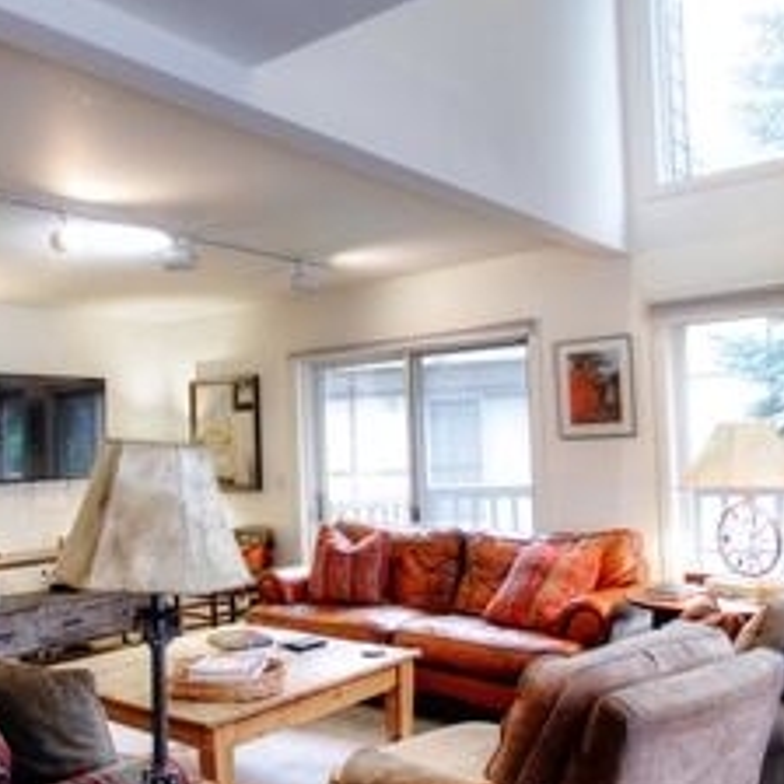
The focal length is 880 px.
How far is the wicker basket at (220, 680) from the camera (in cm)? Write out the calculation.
Edge pixels: (169, 677), (284, 677)
True span: about 38.9 cm
Span in pixels = 284 - 169 = 115 px
Distance = focal length * true span / span in pixels = 880 * 38.9 / 115 = 297.7 cm
